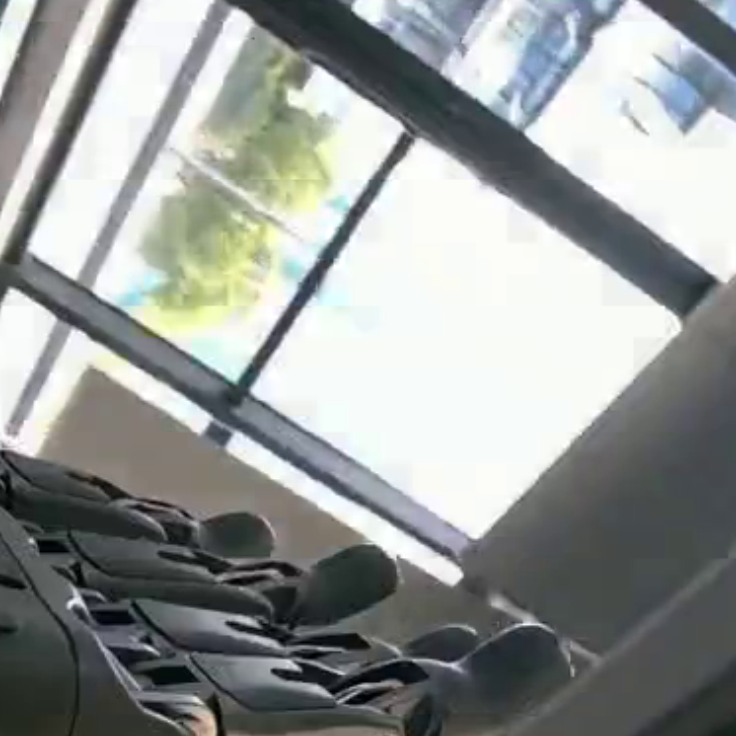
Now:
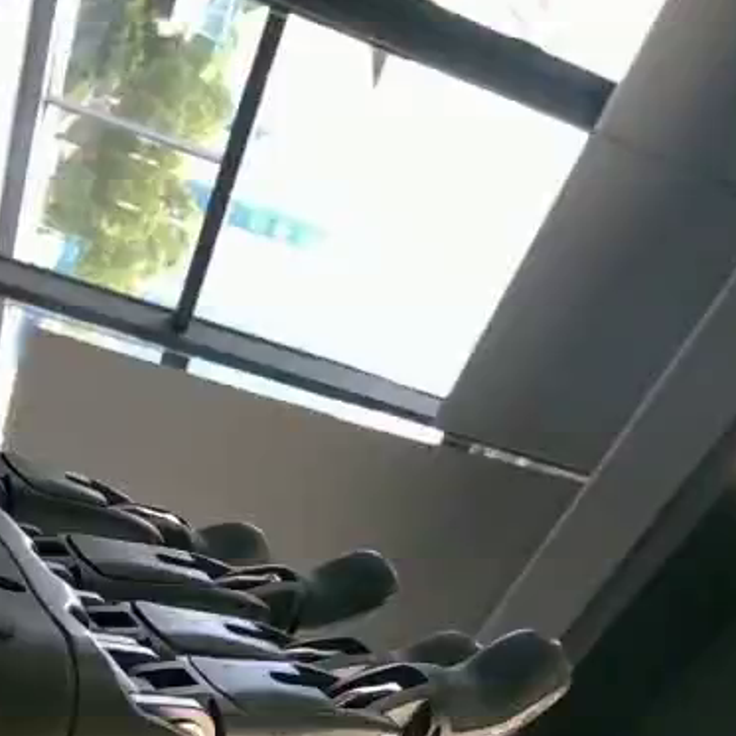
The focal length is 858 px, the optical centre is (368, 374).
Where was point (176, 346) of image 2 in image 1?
[224, 418]
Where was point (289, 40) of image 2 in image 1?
[410, 159]
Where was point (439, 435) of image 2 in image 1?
[458, 575]
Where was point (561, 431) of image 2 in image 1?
[581, 603]
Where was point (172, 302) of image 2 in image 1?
[233, 376]
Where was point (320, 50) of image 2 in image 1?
[440, 178]
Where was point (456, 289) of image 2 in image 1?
[512, 434]
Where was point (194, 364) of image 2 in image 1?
[235, 441]
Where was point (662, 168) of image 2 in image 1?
out of view
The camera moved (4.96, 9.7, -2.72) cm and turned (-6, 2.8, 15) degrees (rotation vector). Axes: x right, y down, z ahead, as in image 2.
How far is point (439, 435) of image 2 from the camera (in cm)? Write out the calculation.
In image 1: (458, 575)
Lens distortion: small
Without the rotation = (458, 575) rotated by (6, -2.8, -15) degrees = (451, 458)
Shift in y = 458 − 435 = 23 px
Pixels from centre = 458 − 374 = 84 px
Depth = (focal length × move down − pixels from centre × move ahead) / shift = (858 × 9.7 − 84 × (-2.72)) / 23 = (8322.6 − (-228.48)) / 23 = 8551.08 / 23 = 371.8 cm
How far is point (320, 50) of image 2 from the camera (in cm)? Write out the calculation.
In image 1: (440, 178)
Lens distortion: small
Without the rotation = (440, 178) rotated by (6, -2.8, -15) degrees = (333, 75)
Shift in y = 75 − 50 = 25 px
Pixels from centre = 75 − 374 = -299 px
Depth = (focal length × move down − pixels from centre × move ahead) / shift = (858 × 9.7 − (-299) × (-2.72)) / 25 = (8322.6 − 813.28) / 25 = 7509.32 / 25 = 300.4 cm
